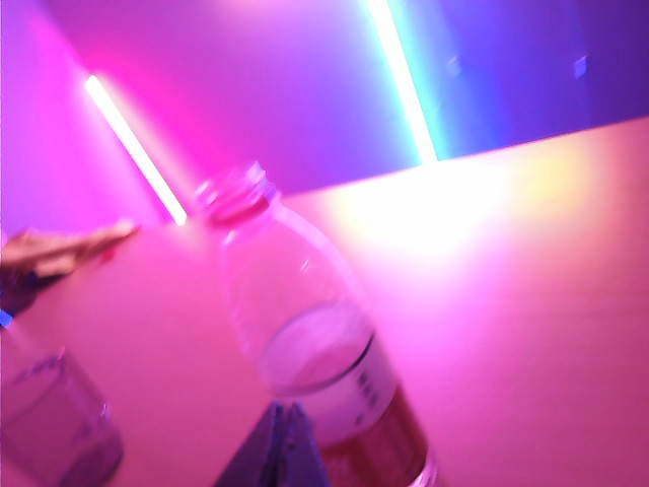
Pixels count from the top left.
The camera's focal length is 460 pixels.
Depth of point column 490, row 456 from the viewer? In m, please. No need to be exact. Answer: Point column 490, row 456 sits about 0.28 m away.
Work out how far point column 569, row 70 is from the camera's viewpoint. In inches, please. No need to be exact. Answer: Its depth is about 62 in.
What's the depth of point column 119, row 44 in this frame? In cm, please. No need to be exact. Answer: Point column 119, row 44 sits about 219 cm away.
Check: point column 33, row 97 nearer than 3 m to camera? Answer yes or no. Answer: Yes.
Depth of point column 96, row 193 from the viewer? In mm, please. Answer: The depth is 2276 mm.
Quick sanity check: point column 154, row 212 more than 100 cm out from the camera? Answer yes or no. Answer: Yes.
